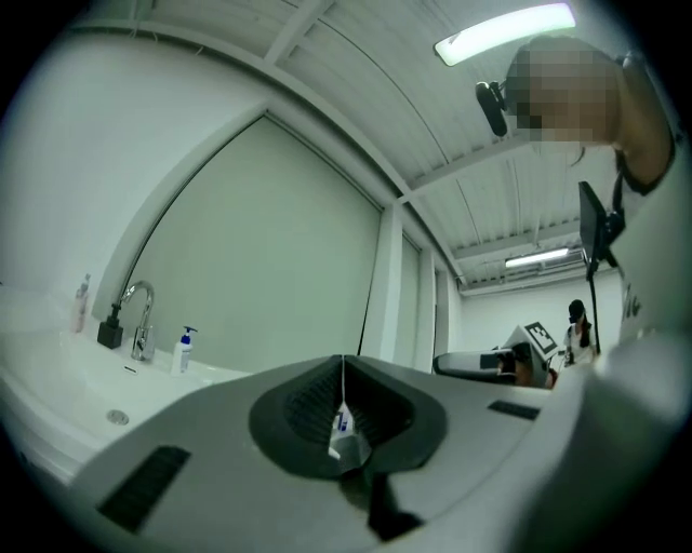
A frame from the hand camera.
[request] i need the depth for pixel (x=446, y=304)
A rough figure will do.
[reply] About 241 cm
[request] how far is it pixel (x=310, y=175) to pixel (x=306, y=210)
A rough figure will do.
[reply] About 35 cm
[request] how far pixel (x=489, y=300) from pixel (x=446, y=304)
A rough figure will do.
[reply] About 137 cm
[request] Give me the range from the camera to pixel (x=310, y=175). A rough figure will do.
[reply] About 118 cm
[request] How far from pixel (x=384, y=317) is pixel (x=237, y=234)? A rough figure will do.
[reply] About 114 cm
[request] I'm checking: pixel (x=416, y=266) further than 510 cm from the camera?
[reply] No
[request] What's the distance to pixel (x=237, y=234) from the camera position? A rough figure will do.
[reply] About 77 cm
